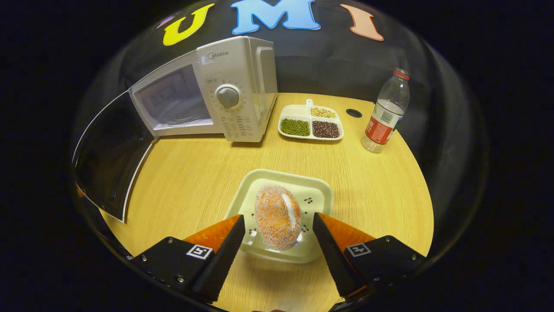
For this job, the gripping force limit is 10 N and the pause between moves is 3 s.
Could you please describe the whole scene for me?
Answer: A two-fingered gripper reaches over a light wooden table towards a pale green tray holding a rounded, bread-like item. Behind it are a white microwave with its door open, a divided dish with green, dark and pale yellow contents, and a clear plastic bottle with a red cap. Colourful letters are on the dark wall at the back.
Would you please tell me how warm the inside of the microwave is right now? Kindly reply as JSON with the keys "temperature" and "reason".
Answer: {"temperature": null, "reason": "I'm sorry, but a photo can't show how warm the inside of the microwave is."}
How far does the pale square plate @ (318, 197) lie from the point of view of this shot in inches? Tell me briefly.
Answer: About 8.2 inches.
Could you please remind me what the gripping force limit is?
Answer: The gripping force limit is 10 N.
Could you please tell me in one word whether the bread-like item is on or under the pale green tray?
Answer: On
